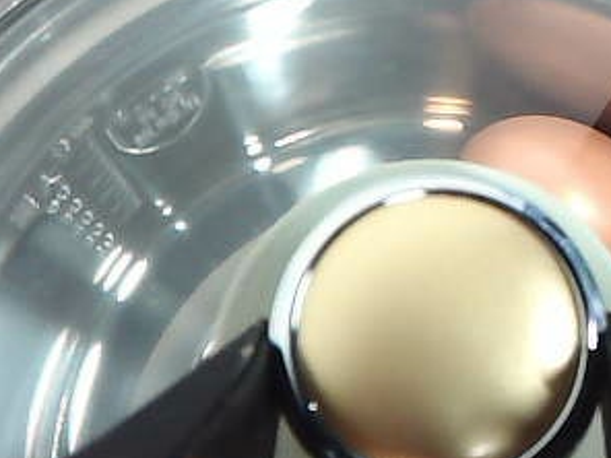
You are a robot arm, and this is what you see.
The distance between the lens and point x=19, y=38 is 20.6cm.
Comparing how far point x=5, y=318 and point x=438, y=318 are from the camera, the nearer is point x=438, y=318.
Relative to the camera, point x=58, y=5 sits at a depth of 20.8cm.
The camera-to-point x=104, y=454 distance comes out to 9.8cm.
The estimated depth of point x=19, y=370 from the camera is 22.4cm.
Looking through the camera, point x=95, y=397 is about 24.8cm away.
